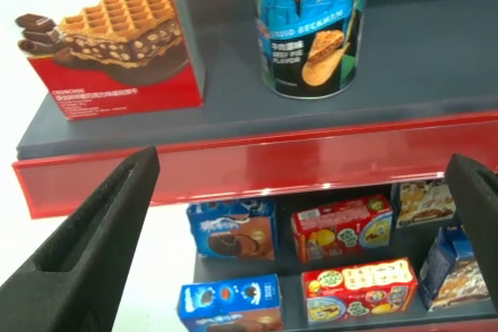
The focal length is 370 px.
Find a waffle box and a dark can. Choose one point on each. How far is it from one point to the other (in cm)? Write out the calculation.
Waffle box: at (361, 289), depth ≈ 48.2 cm
Dark can: at (309, 6), depth ≈ 19.9 cm
Difference across the image ≈ 25.2 cm
Depth difference = 48.2 - 19.9 = 28.3 cm
Total distance = √(difference across the image² + depth difference²) = √(25.2² + 28.3²) = 37.9 cm
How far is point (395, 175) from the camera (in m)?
0.24
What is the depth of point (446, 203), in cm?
57.7
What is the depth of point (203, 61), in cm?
27.2
